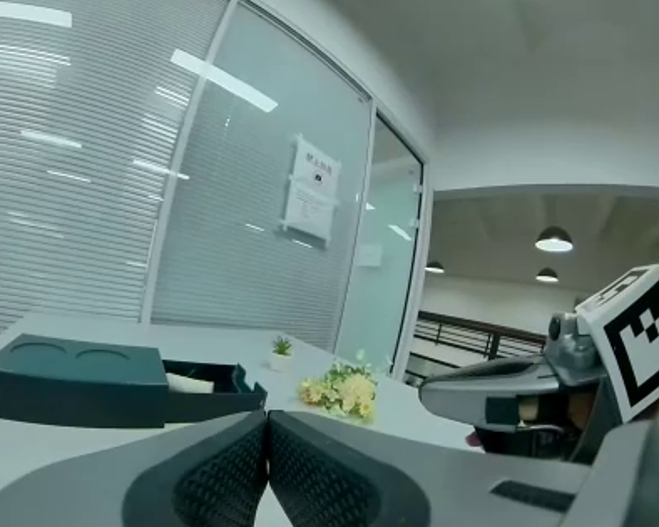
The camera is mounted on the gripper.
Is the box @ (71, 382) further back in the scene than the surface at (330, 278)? no
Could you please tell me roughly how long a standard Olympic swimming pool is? A standard Olympic swimming pool is 50 metres long.
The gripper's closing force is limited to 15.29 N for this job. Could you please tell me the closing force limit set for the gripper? The gripper's closing force is limited to 15.29 N.
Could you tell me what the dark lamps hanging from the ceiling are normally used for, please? Lighting the room
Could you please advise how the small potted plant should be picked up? Grip it gently by its pot and keep it upright so the leaves aren't crushed.
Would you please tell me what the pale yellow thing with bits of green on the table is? It is a small bunch of flowers.
